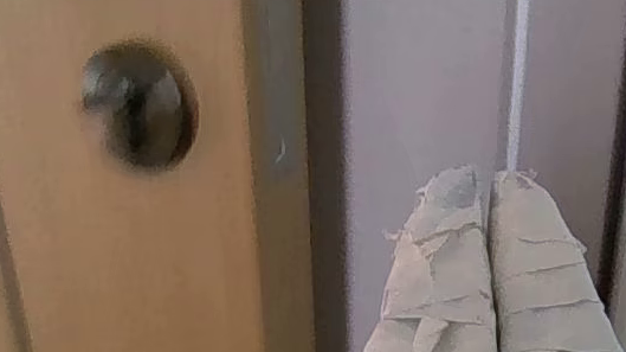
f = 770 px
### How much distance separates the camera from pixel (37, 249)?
377 mm.

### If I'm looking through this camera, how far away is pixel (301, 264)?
350 mm.

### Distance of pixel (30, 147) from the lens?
357 mm.

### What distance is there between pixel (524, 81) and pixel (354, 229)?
121 mm.

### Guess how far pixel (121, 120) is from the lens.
314 mm.

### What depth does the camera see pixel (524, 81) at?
348 mm.

